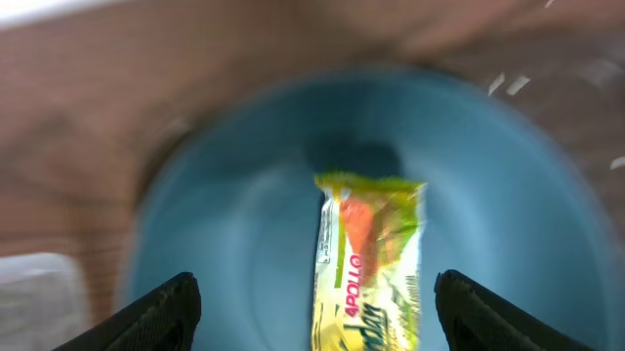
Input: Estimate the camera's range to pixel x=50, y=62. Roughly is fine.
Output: roughly 20 centimetres
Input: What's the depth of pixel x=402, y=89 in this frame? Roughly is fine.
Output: roughly 14 centimetres
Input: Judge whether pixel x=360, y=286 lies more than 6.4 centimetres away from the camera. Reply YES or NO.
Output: YES
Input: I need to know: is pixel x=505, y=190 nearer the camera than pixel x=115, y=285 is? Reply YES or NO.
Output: YES
